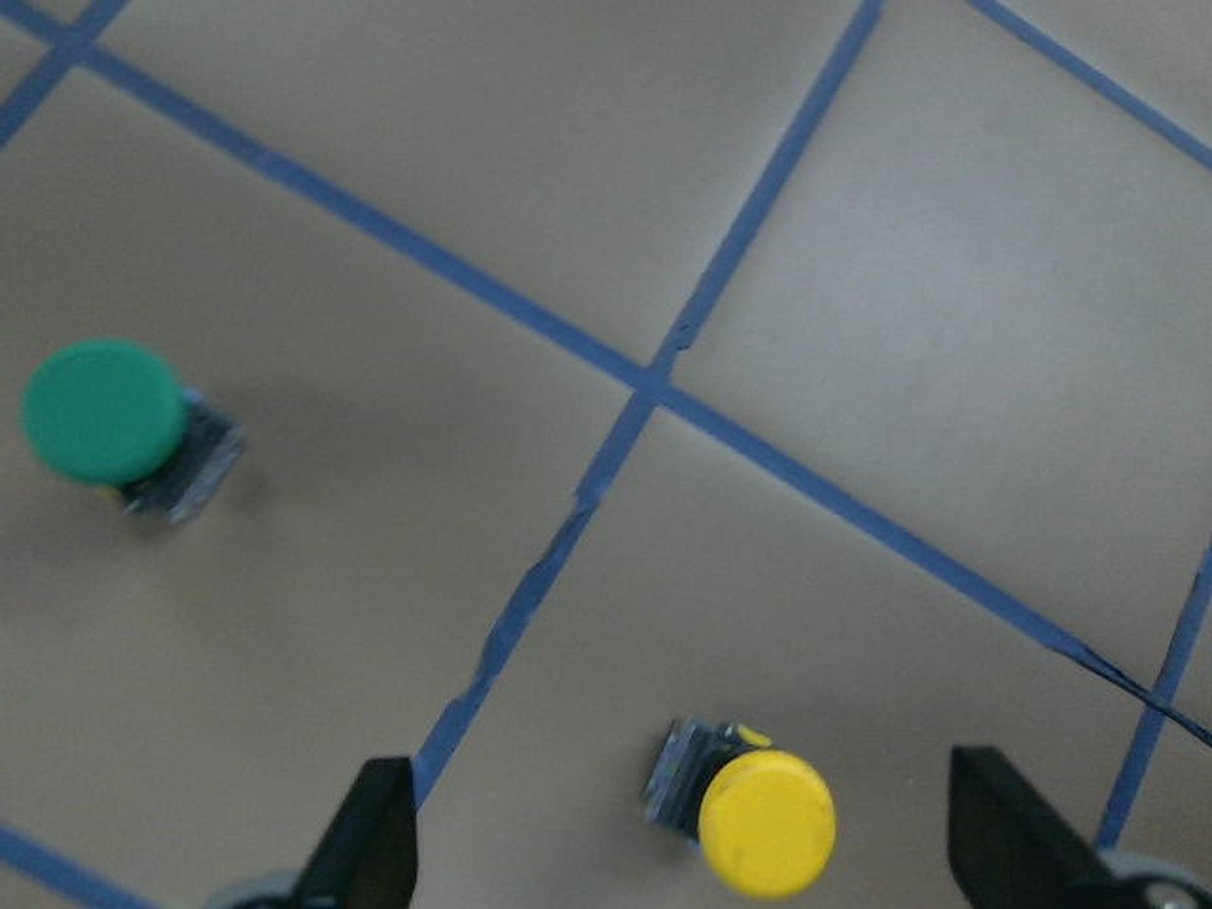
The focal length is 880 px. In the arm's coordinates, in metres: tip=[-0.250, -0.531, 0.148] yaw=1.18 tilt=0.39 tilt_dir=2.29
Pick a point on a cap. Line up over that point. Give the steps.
Cap: pixel (767, 822)
Spot straight below the gripper: (570, 724)
Offset right in the image: about 0.043 m
Offset up in the image: about -0.022 m
Image right, in the arm's axes = (cos(yaw), sin(yaw)) = (cos(1.18), sin(1.18)) = (0.381, 0.925)
Image up, in the arm's axes = (-sin(yaw), cos(yaw)) = (-0.925, 0.381)
Move = offset right * image right + offset up * image up = 0.043 * (0.381, 0.925) + (-0.022) * (-0.925, 0.381) = (0.037, 0.031) m
Goal = tip + move = (-0.250, -0.531) + (0.037, 0.031) = (-0.213, -0.500) m
Length of the move = sqrt(0.037^2 + 0.031^2) = 0.048 m
Already lined up (within 0.02 m)? 0.048 >= 0.02, so no
